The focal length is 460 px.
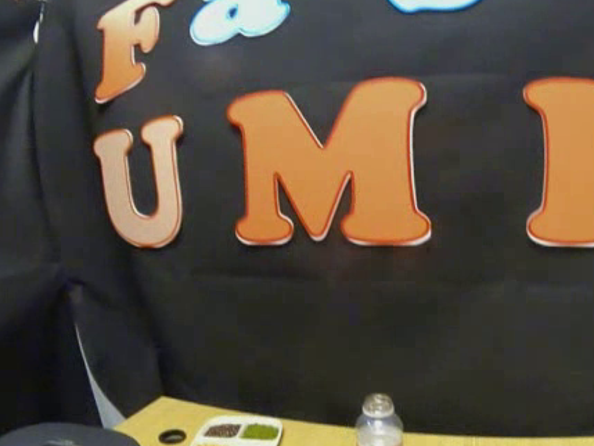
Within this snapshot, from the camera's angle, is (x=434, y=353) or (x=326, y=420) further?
(x=326, y=420)

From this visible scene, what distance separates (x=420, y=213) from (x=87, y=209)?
762 mm

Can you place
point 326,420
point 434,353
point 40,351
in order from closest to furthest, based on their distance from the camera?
point 434,353
point 326,420
point 40,351

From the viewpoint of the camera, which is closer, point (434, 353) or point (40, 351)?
point (434, 353)

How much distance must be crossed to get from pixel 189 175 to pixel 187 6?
0.422 metres

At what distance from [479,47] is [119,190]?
2.589 feet

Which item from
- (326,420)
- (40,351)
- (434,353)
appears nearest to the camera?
(434,353)

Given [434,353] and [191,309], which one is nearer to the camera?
[434,353]

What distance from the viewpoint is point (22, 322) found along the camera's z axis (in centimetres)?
96.3

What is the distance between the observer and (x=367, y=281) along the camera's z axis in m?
0.751

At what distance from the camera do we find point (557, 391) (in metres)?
0.623

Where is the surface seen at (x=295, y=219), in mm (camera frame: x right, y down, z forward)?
(-3, -8, 798)

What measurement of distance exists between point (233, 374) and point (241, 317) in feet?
0.507

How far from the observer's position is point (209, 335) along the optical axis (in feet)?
2.958

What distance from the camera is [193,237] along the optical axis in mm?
886

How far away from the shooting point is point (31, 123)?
0.927 m

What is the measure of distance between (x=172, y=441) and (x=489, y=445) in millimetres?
585

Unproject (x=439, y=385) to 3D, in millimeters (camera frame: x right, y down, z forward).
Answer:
(250, 328, 714)

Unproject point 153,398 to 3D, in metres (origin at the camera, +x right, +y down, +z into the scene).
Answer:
(-0.365, 0.461, 0.961)

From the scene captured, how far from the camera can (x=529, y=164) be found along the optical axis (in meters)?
0.624

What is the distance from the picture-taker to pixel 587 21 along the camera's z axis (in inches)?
21.91

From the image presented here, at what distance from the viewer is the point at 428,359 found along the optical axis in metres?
0.718

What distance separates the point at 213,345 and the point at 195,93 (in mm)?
587
